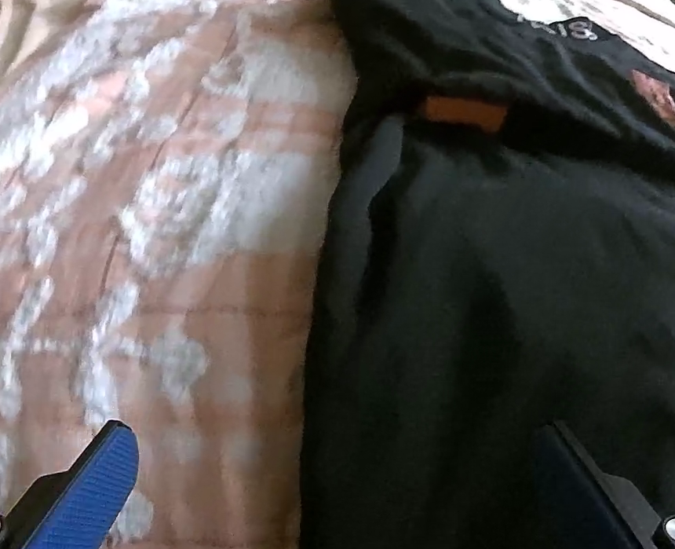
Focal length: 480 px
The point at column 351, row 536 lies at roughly 11.7 cm from the camera.
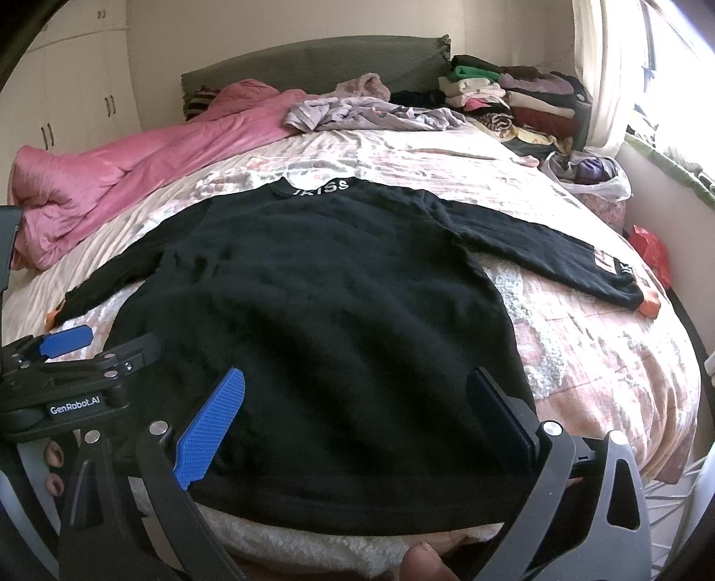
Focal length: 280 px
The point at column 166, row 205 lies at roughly 51.5 cm from the camera.
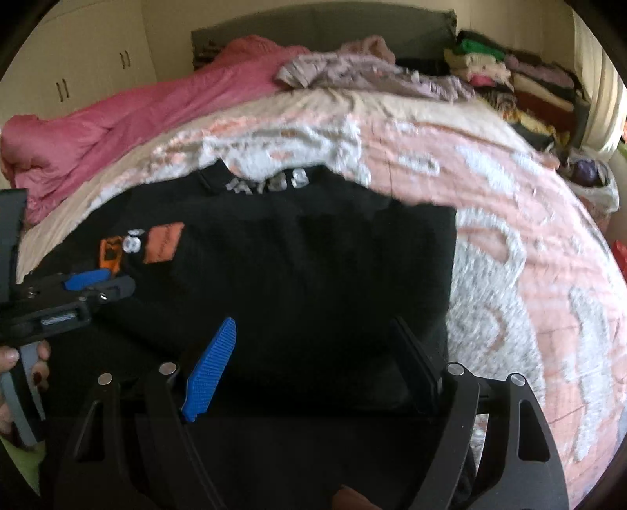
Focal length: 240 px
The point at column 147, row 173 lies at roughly 35.5 cm from the camera.
